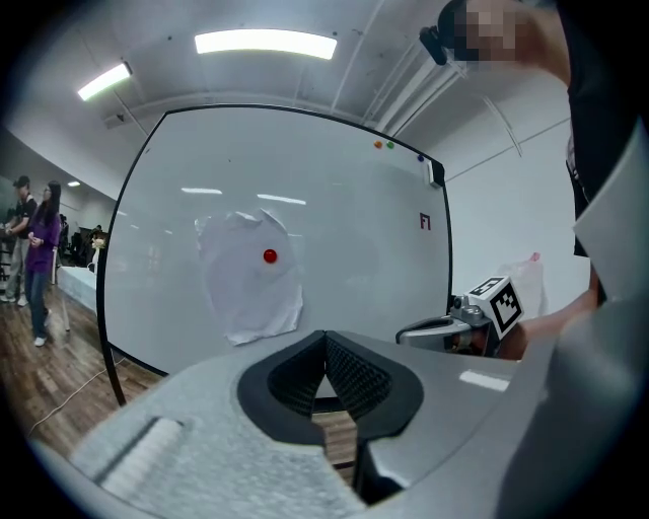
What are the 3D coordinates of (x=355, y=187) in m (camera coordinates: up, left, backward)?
(0.205, -0.089, -0.418)

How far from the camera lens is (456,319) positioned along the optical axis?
19.2 cm

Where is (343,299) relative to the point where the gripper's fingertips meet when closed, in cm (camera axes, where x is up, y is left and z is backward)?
(-5.4, -3.8, -26.7)

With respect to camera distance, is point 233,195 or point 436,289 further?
point 436,289

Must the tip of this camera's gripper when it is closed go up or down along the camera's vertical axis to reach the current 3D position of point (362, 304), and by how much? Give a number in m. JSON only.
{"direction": "down", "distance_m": 0.071}

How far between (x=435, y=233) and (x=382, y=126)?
64.62 inches

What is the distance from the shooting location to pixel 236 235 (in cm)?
32.8

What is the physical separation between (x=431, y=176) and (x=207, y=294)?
2.699 feet

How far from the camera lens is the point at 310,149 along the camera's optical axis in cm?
40.2

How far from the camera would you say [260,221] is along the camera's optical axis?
348 millimetres

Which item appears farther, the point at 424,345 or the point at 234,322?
the point at 234,322

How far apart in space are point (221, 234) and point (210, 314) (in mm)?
193

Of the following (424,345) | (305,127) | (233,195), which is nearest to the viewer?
(424,345)

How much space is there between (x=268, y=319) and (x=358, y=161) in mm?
517

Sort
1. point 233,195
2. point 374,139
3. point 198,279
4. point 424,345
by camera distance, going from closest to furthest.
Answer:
point 424,345 → point 198,279 → point 233,195 → point 374,139

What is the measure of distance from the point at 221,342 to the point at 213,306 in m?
0.090

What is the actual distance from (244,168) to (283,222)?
0.635 ft

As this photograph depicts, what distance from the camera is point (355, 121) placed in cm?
177.2

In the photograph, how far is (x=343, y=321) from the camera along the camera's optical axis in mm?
371

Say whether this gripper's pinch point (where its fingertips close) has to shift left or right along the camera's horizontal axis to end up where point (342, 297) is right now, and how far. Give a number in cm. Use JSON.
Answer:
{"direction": "right", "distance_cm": 3.6}

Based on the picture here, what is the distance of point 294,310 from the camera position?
13.52 inches

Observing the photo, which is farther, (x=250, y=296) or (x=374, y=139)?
(x=374, y=139)

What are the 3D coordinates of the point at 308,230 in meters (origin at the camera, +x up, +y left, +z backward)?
(0.067, 0.040, -0.376)

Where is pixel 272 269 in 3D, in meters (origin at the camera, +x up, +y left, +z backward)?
(-0.028, 0.123, -0.346)

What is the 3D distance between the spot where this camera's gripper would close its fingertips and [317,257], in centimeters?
27.1

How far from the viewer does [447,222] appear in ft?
1.628

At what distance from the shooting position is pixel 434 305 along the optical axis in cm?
44.3
